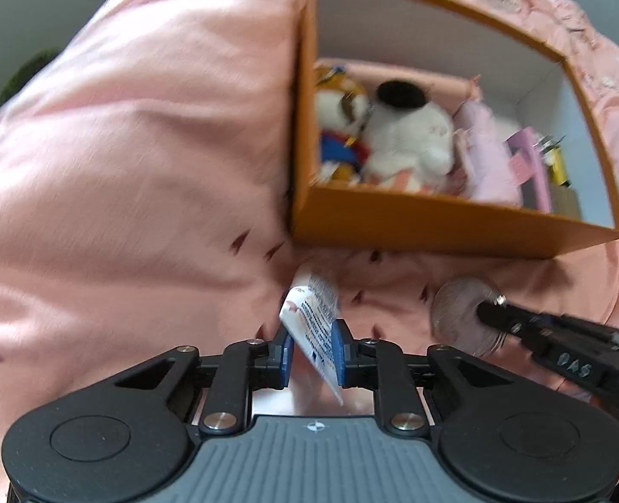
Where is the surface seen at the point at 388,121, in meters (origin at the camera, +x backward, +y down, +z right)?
(-0.209, -0.093, 0.056)

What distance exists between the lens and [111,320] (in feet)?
0.372

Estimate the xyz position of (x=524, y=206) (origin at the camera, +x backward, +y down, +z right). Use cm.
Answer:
(-20.7, -3.5, 17.1)

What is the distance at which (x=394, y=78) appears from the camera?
258 millimetres

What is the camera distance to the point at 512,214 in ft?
0.559

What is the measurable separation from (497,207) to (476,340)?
0.115 meters

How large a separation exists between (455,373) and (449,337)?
179 millimetres

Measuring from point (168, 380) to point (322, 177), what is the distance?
6.62 inches

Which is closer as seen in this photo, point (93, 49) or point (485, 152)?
point (93, 49)

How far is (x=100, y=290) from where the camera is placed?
111 mm

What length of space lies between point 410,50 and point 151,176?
28.6 cm

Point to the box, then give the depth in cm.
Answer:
(421, 227), 19.8 cm

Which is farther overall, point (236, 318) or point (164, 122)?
point (236, 318)

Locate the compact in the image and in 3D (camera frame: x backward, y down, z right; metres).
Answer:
(454, 313), at (-0.235, 0.051, 0.118)

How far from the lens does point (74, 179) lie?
99 millimetres

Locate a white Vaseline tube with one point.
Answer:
(313, 308)

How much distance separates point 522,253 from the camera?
256 millimetres

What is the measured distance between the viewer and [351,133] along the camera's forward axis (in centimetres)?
22.2

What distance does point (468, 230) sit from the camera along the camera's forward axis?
0.199 meters

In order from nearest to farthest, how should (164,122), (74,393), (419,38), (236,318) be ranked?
(74,393)
(164,122)
(236,318)
(419,38)
